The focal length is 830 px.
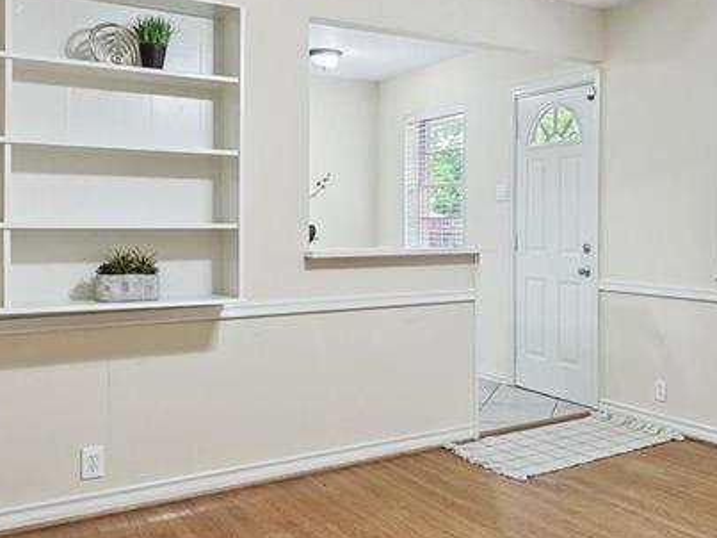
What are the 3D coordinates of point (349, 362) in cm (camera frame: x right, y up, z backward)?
(-2, -47, -428)

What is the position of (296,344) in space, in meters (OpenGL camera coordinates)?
(-0.27, -0.36, -4.14)

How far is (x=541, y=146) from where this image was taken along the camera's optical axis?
563 cm

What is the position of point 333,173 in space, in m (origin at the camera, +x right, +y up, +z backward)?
(-0.18, 0.88, -7.69)

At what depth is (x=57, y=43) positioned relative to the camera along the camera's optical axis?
370cm

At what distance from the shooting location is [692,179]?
439 centimetres

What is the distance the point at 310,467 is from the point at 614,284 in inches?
85.7

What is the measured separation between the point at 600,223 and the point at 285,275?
2151 millimetres

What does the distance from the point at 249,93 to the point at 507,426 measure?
7.98 ft

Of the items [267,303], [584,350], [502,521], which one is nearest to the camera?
[502,521]

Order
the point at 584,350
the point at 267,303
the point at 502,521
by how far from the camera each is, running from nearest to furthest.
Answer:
the point at 502,521 < the point at 267,303 < the point at 584,350

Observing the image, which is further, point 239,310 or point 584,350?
point 584,350

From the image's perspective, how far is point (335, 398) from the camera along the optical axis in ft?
14.0

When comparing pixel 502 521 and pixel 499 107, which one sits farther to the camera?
pixel 499 107

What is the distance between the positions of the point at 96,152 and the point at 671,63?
121 inches

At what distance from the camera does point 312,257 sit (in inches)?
164

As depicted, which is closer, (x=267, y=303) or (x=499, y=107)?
(x=267, y=303)

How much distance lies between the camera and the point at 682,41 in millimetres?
4435

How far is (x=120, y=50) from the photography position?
3.78 m

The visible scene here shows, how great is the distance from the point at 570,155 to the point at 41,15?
3206 mm

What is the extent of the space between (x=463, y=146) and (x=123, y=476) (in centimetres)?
381

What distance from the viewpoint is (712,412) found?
4321 millimetres

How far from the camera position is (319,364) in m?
4.20
